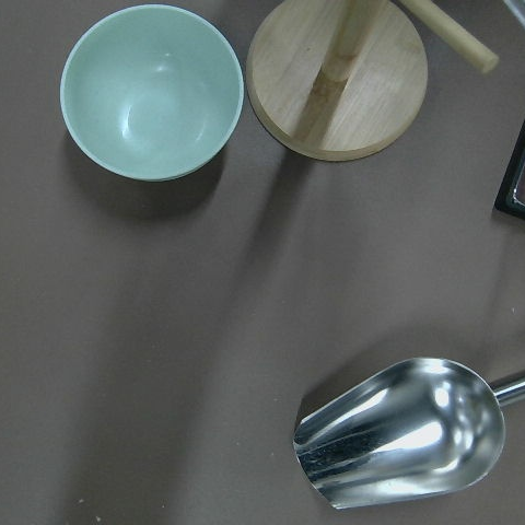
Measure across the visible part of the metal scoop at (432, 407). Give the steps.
Actual size ≈ 9.6 cm
Edges: (425, 358), (446, 493)
Apparent size = √((446 - 425)² + (493 - 358)²) = 137 px
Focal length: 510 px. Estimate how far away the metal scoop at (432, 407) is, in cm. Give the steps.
Distance = focal length · actual size / apparent size = 510 · 9.6 / 137 = 35.7 cm
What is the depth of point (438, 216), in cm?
41.2
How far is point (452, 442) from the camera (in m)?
0.367
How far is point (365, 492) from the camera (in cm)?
37.1
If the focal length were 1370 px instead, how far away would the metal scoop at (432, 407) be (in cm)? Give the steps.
Distance = focal length · actual size / apparent size = 1370 · 9.6 / 137 = 96.0 cm
